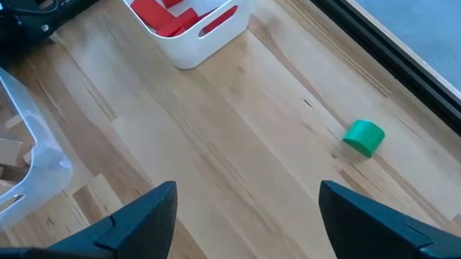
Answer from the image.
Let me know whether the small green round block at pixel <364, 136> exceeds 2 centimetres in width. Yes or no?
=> Yes.
